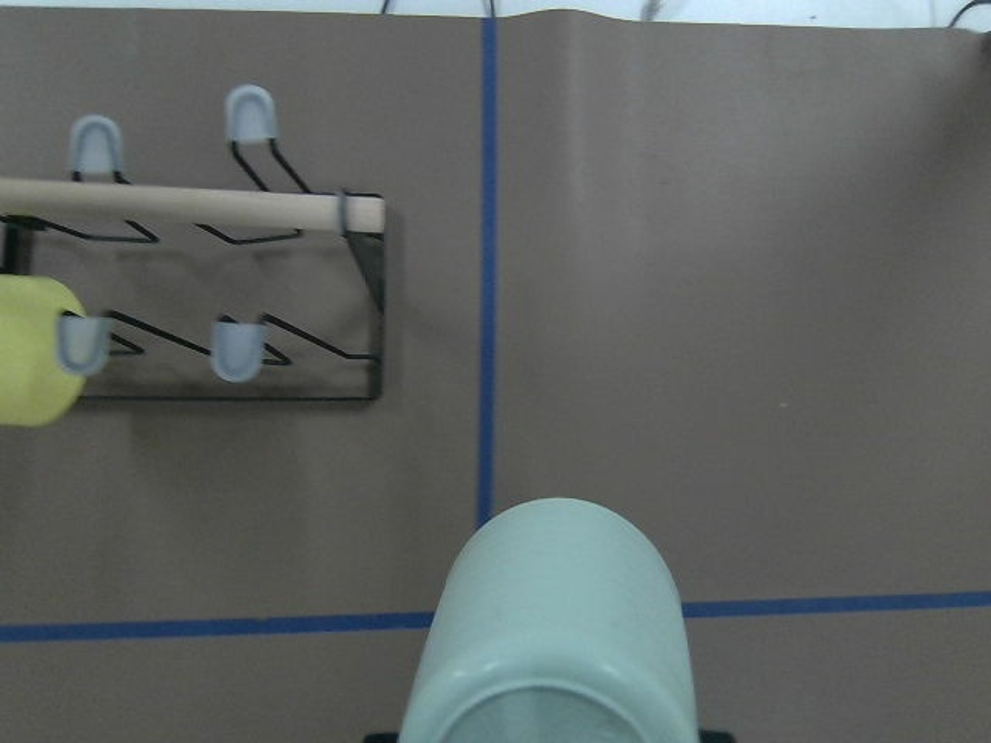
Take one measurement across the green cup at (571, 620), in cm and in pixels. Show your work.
Real size ≈ 5.7 cm
Opposite edges: (434, 620), (683, 620)
Size in pixels = 683 − 434 = 249 px
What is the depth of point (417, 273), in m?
0.470
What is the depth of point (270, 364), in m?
0.448
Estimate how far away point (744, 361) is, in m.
0.494
